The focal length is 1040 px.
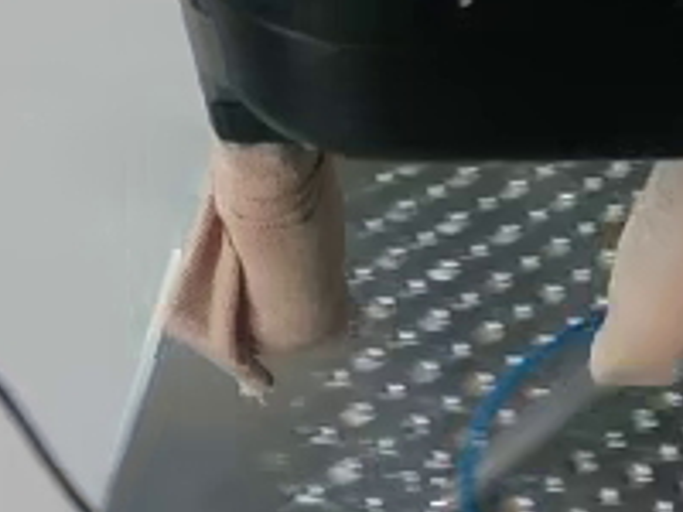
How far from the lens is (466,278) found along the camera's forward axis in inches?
14.88

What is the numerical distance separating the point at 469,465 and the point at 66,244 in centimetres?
15.8

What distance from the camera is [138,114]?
0.39 m

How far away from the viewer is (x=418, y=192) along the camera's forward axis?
15.34 inches

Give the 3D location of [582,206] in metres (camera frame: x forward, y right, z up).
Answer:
(0.395, 0.093, 0.019)

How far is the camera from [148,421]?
0.35 metres

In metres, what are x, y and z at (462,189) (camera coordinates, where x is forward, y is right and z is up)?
(0.392, 0.046, 0.025)

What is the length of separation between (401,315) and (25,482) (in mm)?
134

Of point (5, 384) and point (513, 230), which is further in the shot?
point (513, 230)

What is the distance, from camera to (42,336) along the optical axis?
0.35 meters

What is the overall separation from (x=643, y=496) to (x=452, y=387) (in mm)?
76

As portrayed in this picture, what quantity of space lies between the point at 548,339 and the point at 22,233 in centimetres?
18.8

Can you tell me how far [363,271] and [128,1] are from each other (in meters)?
0.14

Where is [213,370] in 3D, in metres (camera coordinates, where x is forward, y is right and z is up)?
(0.355, -0.043, -0.039)

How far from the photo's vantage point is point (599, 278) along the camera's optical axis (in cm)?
38.3

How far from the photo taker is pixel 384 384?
0.36 m

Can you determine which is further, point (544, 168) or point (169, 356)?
point (544, 168)

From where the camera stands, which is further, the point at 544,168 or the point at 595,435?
the point at 544,168

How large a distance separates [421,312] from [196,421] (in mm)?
87

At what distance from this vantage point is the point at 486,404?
0.36 m

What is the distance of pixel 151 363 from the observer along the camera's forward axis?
0.35 m
